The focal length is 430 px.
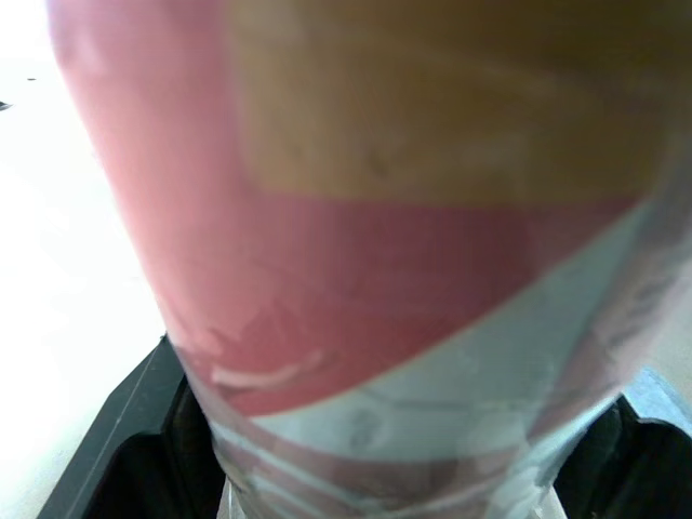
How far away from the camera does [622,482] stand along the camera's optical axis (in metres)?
0.064

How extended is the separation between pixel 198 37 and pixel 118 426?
0.053 metres

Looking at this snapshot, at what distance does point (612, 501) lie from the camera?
0.065 meters

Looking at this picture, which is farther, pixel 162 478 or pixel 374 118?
pixel 162 478

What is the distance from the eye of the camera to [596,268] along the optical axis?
6.2 cm

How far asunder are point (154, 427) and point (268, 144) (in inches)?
1.68

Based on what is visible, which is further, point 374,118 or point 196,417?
point 196,417

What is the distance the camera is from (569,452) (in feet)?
0.225

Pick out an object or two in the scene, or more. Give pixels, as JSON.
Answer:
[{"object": "tube", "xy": [411, 271]}]

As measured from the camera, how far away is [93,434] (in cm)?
6.0

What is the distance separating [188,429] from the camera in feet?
0.212

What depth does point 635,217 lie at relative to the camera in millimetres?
62

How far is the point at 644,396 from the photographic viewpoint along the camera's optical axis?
6.1cm

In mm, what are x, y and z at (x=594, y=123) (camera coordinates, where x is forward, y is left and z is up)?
(47, -28, 15)

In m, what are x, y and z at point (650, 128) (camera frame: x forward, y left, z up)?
(0.049, -0.036, 0.016)

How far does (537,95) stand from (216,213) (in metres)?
0.038

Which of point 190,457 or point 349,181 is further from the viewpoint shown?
point 190,457

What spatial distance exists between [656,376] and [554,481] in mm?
25
